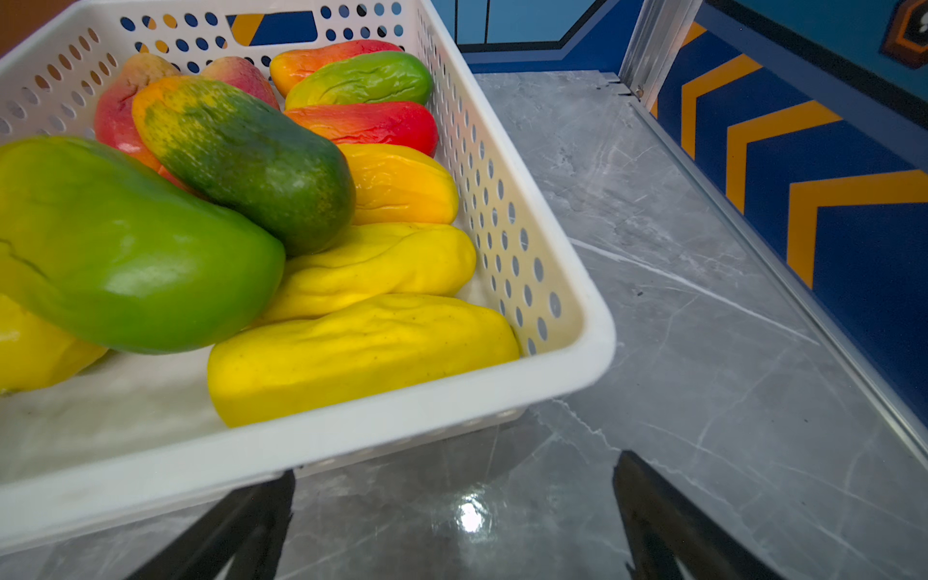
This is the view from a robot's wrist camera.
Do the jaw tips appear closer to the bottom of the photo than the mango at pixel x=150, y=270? yes
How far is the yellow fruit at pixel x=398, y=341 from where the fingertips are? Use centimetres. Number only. 5.3
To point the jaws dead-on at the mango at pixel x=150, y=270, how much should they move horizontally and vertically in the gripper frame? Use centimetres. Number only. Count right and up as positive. (-10.4, 4.2)
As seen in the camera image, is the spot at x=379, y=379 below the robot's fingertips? no
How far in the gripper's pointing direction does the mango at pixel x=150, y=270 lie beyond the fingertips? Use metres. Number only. 0.037
